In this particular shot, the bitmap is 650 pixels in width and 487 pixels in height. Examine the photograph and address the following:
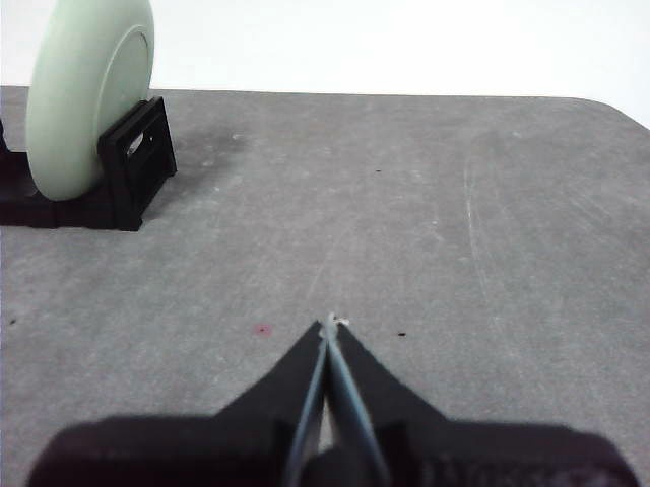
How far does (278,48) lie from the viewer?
0.681 metres

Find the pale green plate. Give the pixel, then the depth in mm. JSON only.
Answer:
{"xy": [87, 101], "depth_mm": 316}

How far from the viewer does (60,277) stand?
331mm

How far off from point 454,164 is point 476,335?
261 millimetres

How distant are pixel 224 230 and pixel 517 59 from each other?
1.764 ft

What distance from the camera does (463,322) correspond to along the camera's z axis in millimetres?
300

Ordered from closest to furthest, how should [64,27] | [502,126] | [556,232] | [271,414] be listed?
[271,414] < [64,27] < [556,232] < [502,126]

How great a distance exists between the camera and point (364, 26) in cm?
66.4

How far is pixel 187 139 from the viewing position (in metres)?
0.552

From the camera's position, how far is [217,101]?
675 mm

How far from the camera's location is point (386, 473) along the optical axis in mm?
67

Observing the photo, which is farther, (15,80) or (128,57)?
(15,80)

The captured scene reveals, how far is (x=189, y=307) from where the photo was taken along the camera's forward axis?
0.307 metres

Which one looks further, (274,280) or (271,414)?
(274,280)

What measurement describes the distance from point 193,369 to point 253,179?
247mm

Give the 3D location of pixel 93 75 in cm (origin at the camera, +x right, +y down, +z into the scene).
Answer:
(-16.2, -11.3, 31.2)

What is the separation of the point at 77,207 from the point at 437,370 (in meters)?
0.308

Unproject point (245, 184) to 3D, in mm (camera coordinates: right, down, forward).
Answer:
(-88, -58, 460)
